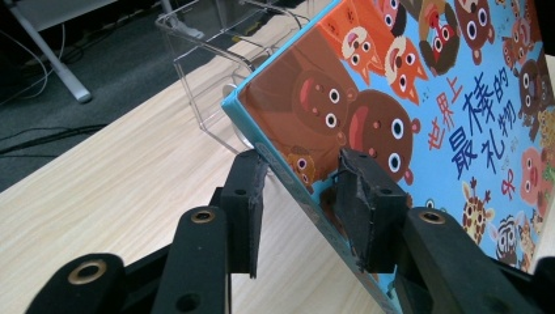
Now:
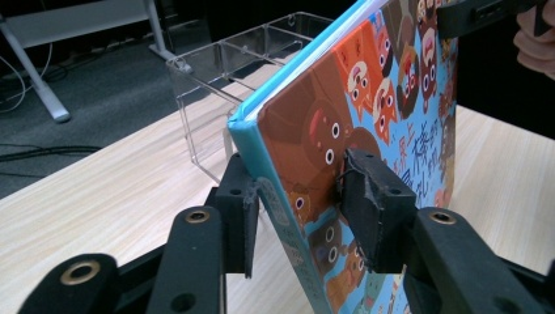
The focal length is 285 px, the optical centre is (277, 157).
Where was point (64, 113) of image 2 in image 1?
[86, 93]
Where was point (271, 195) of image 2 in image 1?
moved
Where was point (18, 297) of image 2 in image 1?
[49, 267]
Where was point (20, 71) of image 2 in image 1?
[39, 55]
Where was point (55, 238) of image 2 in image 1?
[75, 212]
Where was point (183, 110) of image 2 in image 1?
[183, 74]
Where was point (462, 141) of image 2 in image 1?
hidden
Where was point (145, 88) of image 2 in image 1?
[159, 60]
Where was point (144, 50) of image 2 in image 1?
[154, 21]
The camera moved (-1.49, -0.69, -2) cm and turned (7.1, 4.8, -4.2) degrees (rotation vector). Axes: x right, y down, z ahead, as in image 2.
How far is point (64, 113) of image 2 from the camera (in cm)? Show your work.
In image 1: (86, 93)
Lens distortion: small
With the camera's turn undone = (86, 93) rotated by (-7.1, -4.8, 4.2) degrees = (59, 111)
Parallax in x = 59 - 64 = -5 px, too small to triangulate
Estimated depth ≈ 141.3 cm
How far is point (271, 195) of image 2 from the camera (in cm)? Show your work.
In image 1: it moved, so can't triangulate
Estimated depth ≈ 8.6 cm
